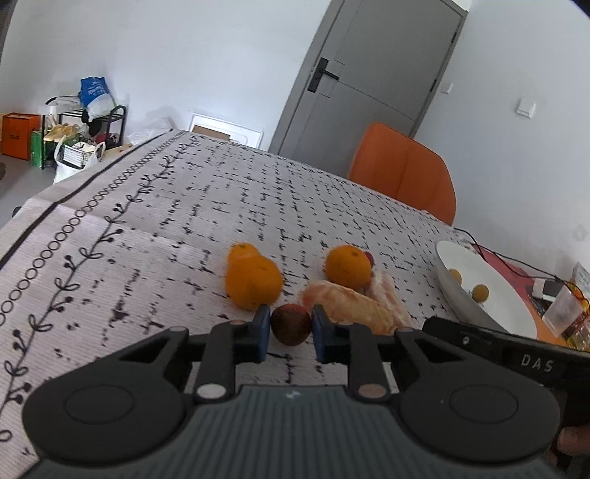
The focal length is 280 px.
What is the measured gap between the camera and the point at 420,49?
1.308 metres

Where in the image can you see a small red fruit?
[370,258]

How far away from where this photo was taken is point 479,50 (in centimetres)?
104.6

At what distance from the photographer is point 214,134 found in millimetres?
1539

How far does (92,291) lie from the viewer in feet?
0.445

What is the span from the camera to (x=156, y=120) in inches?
57.57

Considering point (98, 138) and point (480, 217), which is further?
point (98, 138)

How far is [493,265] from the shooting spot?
55.8cm

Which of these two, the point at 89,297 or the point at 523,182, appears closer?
the point at 89,297

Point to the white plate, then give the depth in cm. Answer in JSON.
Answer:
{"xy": [501, 306], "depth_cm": 32.8}

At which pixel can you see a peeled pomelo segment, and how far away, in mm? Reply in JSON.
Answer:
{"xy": [350, 307], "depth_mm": 180}

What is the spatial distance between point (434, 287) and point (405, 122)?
167.4 centimetres

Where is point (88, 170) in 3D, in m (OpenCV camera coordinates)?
(-0.235, -0.088, 0.242)

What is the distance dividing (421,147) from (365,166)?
1.031ft

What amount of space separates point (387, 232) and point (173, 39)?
169.7cm

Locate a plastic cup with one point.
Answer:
[562, 311]

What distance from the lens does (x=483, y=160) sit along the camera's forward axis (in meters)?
1.051

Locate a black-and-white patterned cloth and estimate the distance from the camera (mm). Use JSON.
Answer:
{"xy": [221, 206], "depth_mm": 268}

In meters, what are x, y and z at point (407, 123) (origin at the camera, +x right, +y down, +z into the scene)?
(0.777, -0.831, 1.616)

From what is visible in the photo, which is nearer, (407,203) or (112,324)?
(112,324)

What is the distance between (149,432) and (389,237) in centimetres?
37.7

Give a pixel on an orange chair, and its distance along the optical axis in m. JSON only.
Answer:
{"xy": [403, 174], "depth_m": 0.854}

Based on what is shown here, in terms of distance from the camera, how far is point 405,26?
3.997 feet
